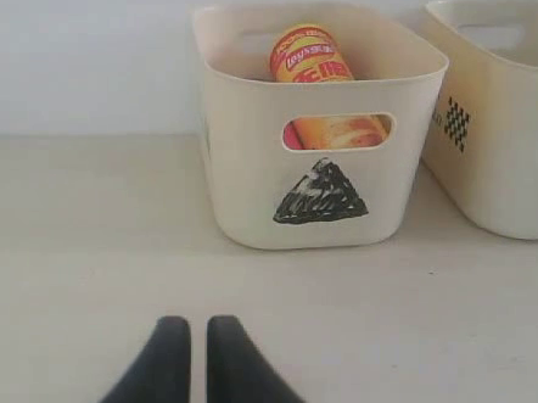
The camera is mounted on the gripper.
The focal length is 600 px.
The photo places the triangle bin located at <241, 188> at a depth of 46.1 cm.
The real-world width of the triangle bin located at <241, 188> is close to 16.8 cm.
